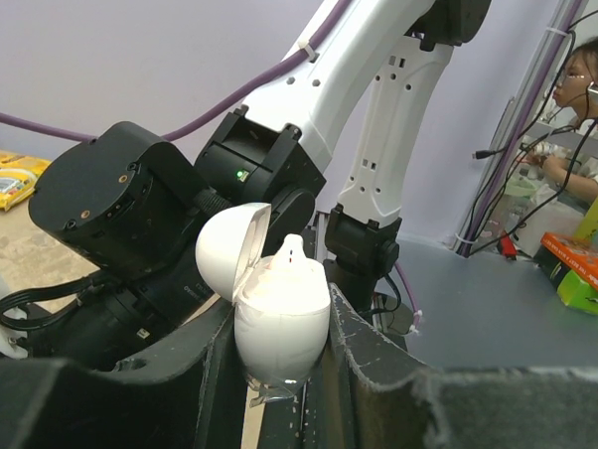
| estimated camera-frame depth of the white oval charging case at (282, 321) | 4in |
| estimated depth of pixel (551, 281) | 29in |
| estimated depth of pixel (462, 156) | 28in |
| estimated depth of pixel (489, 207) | 29in |
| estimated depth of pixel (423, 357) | 19in |
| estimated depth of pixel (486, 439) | 1in |
